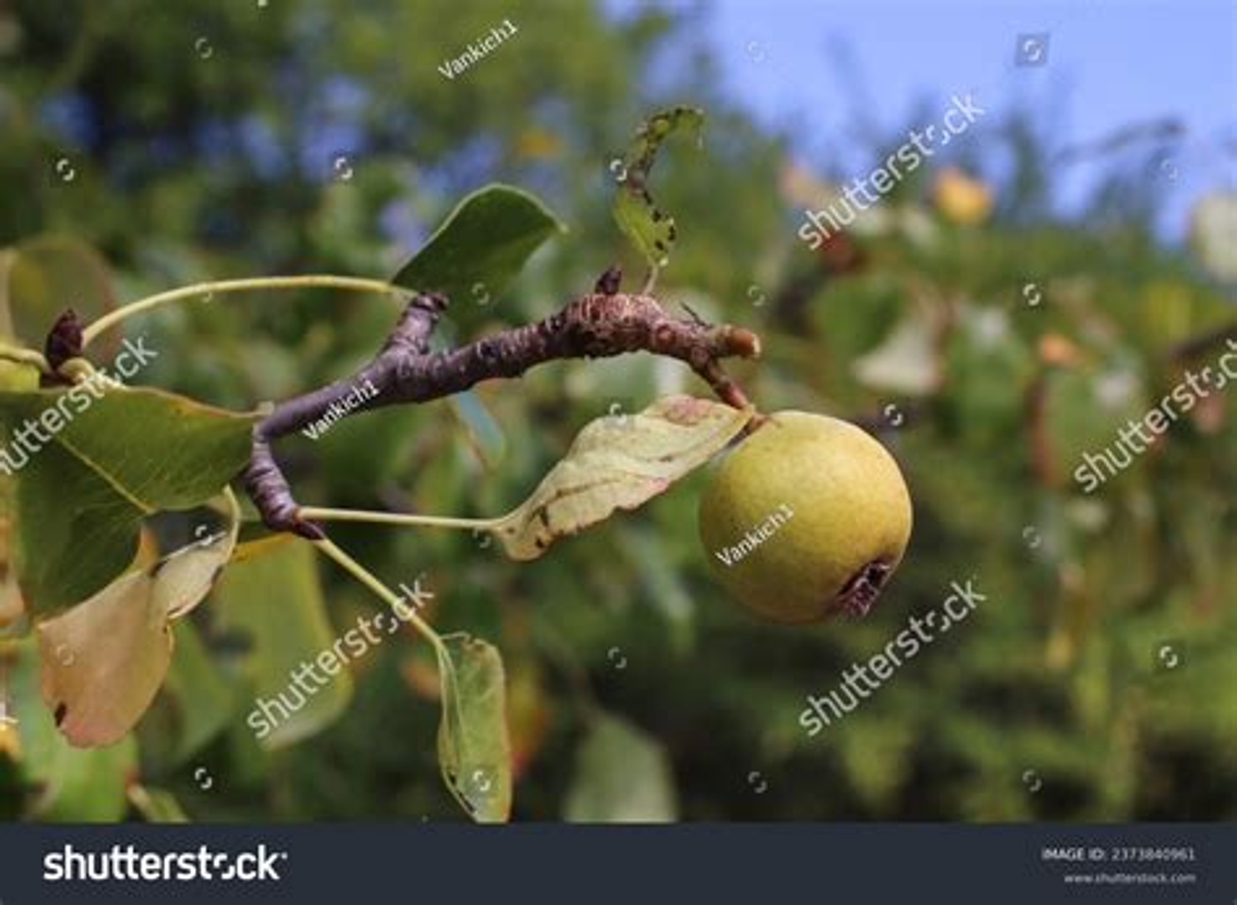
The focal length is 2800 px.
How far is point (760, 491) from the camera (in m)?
0.462
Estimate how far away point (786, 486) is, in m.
0.462
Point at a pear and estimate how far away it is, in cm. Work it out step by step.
Pixel: (805, 520)
Endpoints: (747, 606), (865, 434)
Apparent span = √((865 − 747)² + (606 − 434)²) = 209 px
Real span ≈ 3.5 cm
Distance from the camera = focal length × real span / apparent span = 2800 × 3.5 / 209 = 46.9 cm
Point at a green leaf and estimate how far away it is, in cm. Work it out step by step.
Pixel: (619, 468)
Endpoints: (499, 538), (750, 410)
Apparent span = √((750 − 499)² + (538 − 410)²) = 282 px
Real span ≈ 4.7 cm
Distance from the camera = focal length × real span / apparent span = 2800 × 4.7 / 282 = 46.7 cm
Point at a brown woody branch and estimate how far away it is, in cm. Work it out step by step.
Pixel: (481, 363)
Endpoints: (257, 436), (747, 332)
Apparent span = √((747 − 257)² + (436 − 332)²) = 501 px
Real span ≈ 8.5 cm
Distance from the camera = focal length × real span / apparent span = 2800 × 8.5 / 501 = 47.5 cm
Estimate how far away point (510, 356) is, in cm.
47.6
